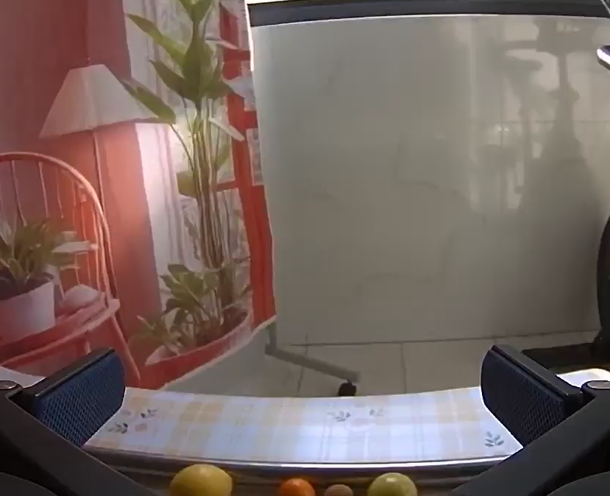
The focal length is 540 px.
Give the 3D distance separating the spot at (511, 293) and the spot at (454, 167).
About 0.43 meters
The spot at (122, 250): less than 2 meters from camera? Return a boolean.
True
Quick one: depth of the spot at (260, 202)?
About 1.42 meters
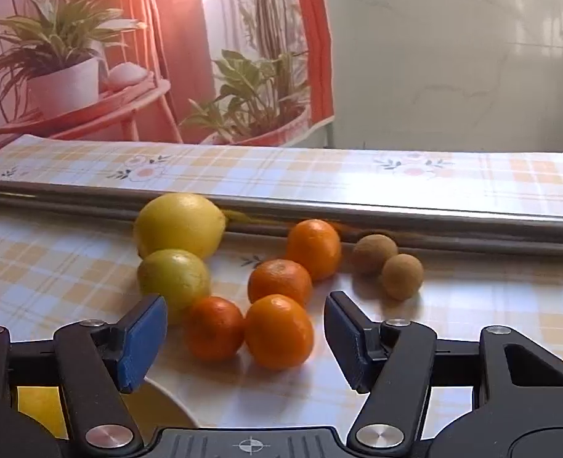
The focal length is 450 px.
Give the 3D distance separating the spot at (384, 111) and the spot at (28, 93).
About 1.01 meters
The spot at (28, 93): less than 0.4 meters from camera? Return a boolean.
False
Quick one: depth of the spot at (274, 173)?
About 0.43 meters
